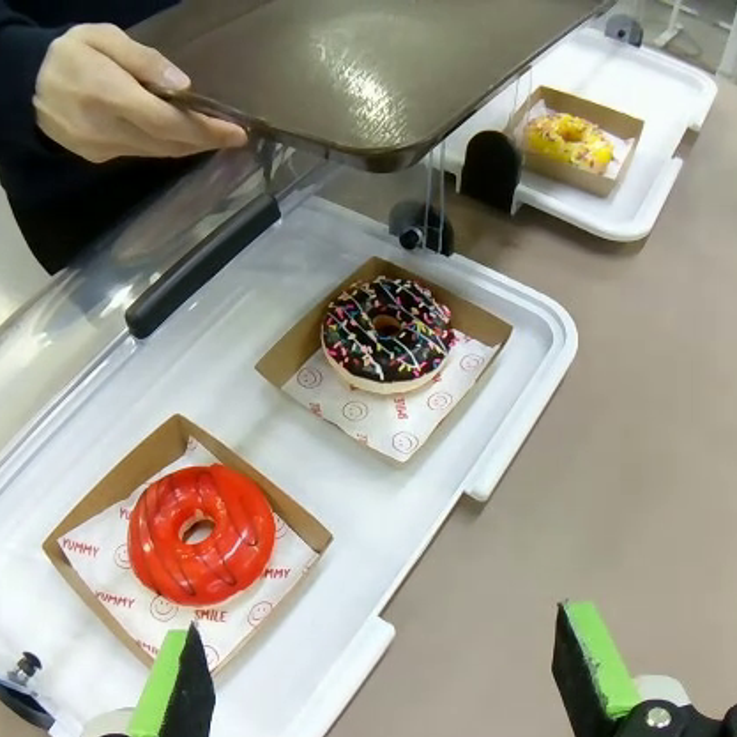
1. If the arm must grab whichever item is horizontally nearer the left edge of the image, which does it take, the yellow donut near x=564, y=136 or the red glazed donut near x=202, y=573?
the red glazed donut
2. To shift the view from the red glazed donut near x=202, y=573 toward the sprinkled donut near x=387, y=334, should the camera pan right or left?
right
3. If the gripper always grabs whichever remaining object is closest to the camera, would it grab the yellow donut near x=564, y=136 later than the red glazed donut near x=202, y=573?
yes
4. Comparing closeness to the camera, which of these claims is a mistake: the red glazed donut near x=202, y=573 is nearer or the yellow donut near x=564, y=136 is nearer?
the yellow donut is nearer
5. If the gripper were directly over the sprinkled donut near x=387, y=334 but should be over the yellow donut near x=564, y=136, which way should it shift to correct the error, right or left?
right
